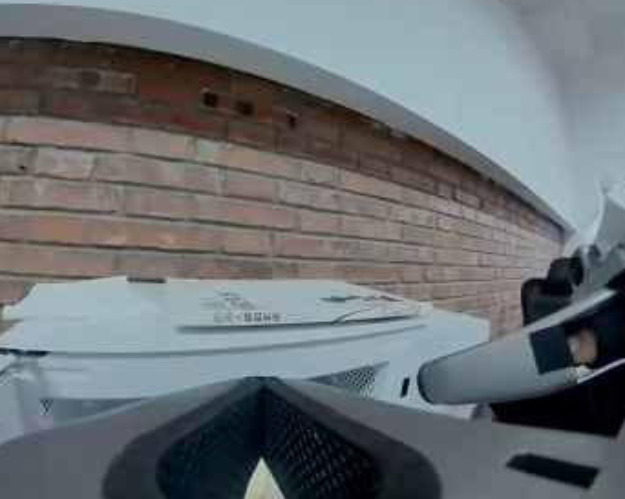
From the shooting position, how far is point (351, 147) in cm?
69.9

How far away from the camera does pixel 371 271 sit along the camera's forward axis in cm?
74.9

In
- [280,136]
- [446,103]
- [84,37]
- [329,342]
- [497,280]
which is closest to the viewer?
[329,342]

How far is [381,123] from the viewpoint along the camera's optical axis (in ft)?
2.49

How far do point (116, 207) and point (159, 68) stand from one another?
0.964ft

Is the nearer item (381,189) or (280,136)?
(280,136)

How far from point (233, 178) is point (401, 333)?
427mm

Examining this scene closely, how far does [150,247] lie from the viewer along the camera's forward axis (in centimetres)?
44.3

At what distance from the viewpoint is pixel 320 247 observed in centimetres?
65.2

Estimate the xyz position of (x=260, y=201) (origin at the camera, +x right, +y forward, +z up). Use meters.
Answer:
(-0.107, 0.563, 0.100)

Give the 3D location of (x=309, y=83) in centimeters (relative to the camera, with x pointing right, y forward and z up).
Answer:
(0.4, 53.1, 34.9)

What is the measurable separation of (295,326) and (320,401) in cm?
12.0

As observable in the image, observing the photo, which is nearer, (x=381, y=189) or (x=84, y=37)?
(x=84, y=37)

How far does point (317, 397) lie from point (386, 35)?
771 mm

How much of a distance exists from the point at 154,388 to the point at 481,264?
1290 millimetres

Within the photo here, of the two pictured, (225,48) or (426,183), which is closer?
(225,48)

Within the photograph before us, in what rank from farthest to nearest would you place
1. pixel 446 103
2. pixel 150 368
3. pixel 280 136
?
pixel 446 103, pixel 280 136, pixel 150 368

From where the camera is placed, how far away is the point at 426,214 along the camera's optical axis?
88.4 cm

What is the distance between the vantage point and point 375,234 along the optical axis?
0.75m

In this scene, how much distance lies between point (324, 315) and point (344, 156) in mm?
552

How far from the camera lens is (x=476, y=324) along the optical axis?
11.28 inches

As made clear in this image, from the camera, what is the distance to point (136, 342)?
0.451ft

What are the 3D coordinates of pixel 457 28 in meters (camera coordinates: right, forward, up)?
(0.544, 0.790, 0.763)
